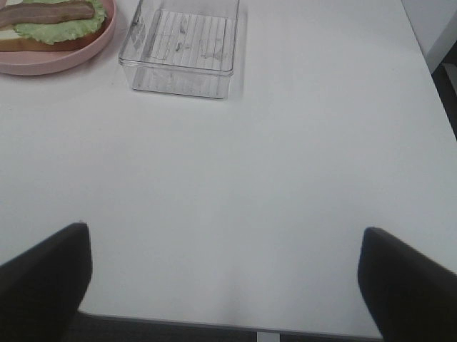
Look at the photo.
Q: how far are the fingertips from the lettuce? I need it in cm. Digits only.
44
